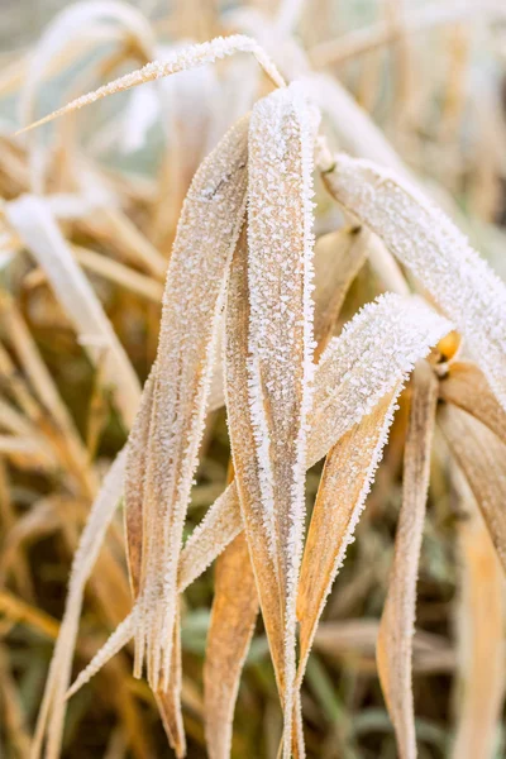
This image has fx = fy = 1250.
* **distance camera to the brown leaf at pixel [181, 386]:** 13.8 inches
